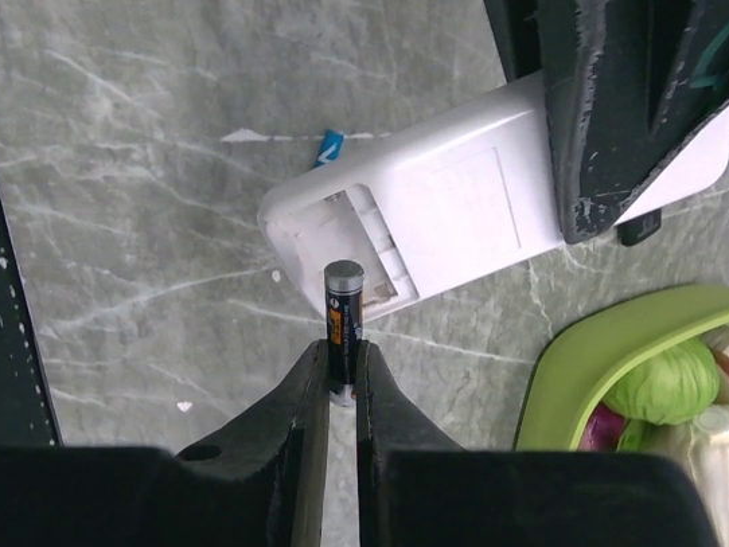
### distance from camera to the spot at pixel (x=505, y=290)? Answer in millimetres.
It's about 420 mm away.

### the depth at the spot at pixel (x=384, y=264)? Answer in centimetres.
16.0 cm or so.

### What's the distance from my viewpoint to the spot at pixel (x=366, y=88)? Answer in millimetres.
Approximately 294 mm.

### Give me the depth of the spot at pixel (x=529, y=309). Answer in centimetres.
Depth: 44.3 cm.

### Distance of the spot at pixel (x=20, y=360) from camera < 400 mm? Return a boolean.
True

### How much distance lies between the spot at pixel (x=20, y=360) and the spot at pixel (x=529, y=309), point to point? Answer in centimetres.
I'd say 36.2 cm.

